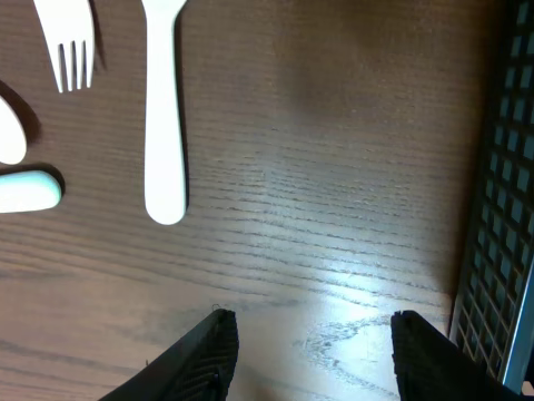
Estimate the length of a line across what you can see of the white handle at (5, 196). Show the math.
Physical size ≈ 2.1 cm
Endpoints: (4, 175), (6, 212)
Size in the image = √((6 - 4)² + (212 - 175)²) = 37 px
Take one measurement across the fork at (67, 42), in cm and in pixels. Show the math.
Physical size ≈ 2.3 cm
Endpoints: (48, 47), (93, 36)
Size in the image = √((93 - 48)² + (47 - 36)²) = 46 px
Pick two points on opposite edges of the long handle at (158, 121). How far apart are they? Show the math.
Physical size ≈ 1.7 cm
Endpoints: (146, 121), (179, 121)
Size in the image = 179 - 146 = 33 px
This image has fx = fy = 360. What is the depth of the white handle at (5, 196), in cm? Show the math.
Distance from the camera = focal length · physical size / size in the image = 360 · 2.1 / 37 = 20.4 cm
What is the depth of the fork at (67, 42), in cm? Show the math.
Distance from the camera = focal length · physical size / size in the image = 360 · 2.3 / 46 = 18.0 cm
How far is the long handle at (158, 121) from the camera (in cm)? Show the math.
Distance from the camera = focal length · physical size / size in the image = 360 · 1.7 / 33 = 18.5 cm
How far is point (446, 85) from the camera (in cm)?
17.6
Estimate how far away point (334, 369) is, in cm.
23.5
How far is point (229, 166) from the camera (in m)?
0.19
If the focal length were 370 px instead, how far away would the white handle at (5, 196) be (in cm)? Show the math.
Distance from the camera = focal length · physical size / size in the image = 370 · 2.1 / 37 = 21.0 cm
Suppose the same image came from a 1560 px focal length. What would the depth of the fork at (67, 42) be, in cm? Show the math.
Distance from the camera = focal length · physical size / size in the image = 1560 · 2.3 / 46 = 78.0 cm
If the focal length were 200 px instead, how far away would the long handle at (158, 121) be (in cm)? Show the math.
Distance from the camera = focal length · physical size / size in the image = 200 · 1.7 / 33 = 10.3 cm
